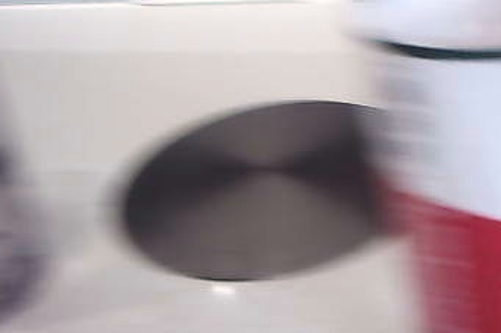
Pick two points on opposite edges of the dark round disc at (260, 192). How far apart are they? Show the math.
Physical size ≈ 12.7 cm
Edges: (125, 206), (370, 181)
Size in pixels = √((370 − 125)² + (206 − 181)²) = 246 px
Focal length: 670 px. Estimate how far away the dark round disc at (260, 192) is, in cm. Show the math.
Depth = focal length × physical size ÷ size in pixels = 670 × 12.7 ÷ 246 = 34.6 cm
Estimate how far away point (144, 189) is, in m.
0.360
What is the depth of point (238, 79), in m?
0.484
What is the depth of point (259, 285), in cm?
27.6
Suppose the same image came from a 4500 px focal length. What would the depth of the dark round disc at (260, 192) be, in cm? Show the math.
Depth = focal length × physical size ÷ size in pixels = 4500 × 12.7 ÷ 246 = 232.3 cm
